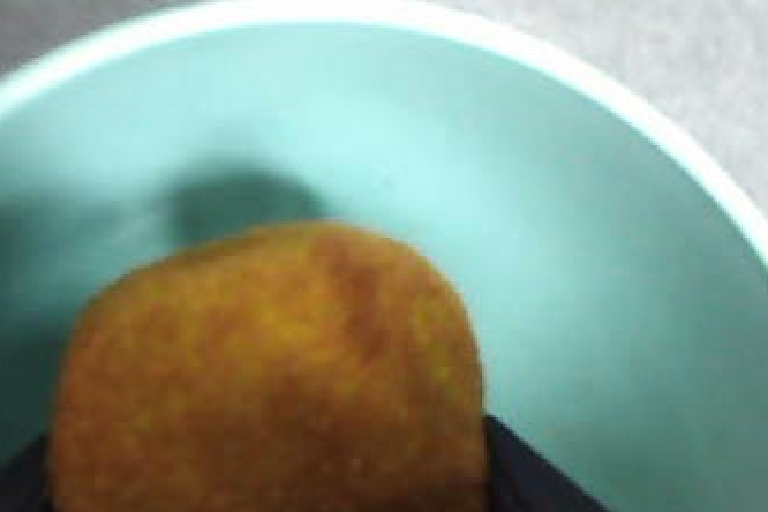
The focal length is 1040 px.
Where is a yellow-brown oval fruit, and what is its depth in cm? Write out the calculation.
Pixel: (268, 443)
Edges: (54, 487), (485, 487)
Apparent size = 485 − 54 = 431 px
Real size ≈ 4.3 cm
Distance = focal length × real size ÷ apparent size = 1040 × 4.3 ÷ 431 = 10.4 cm
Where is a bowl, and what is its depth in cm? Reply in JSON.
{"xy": [663, 351], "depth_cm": 13.6}
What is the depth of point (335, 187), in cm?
15.0
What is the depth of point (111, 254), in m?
0.149
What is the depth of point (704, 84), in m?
0.184
